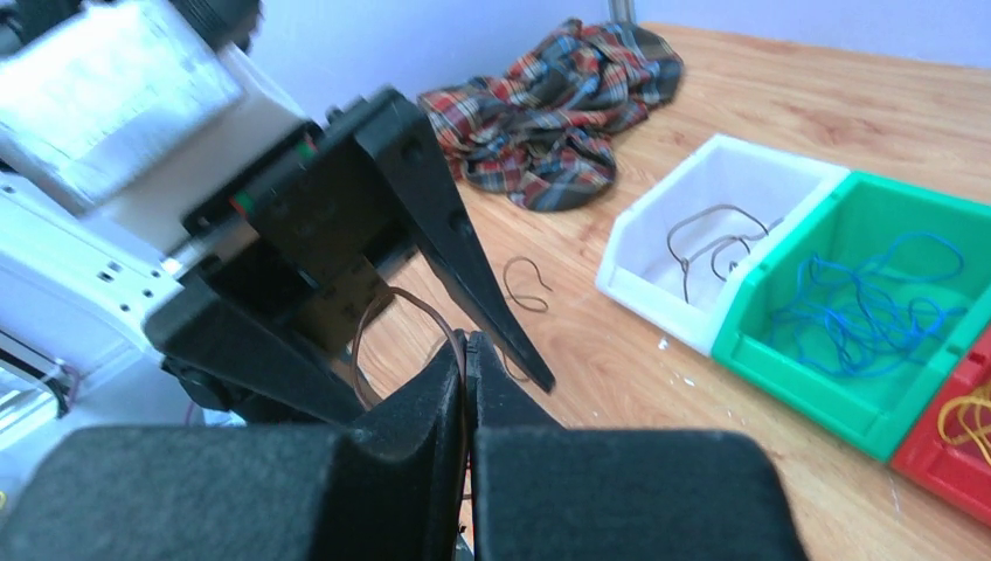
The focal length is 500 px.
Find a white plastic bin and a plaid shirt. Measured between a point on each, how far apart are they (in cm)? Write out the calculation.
White plastic bin: at (741, 174), depth ≈ 46.5 cm
Plaid shirt: at (525, 123), depth ≈ 61.1 cm
Difference across the image ≈ 21.3 cm
Depth difference = 61.1 - 46.5 = 14.6 cm
Straight-line distance = √(difference across the image² + depth difference²) = √(21.3² + 14.6²) = 25.8 cm
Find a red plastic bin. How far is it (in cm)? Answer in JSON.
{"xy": [948, 468], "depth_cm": 27.4}
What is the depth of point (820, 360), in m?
0.38
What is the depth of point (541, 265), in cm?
54.2
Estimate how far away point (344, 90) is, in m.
0.69
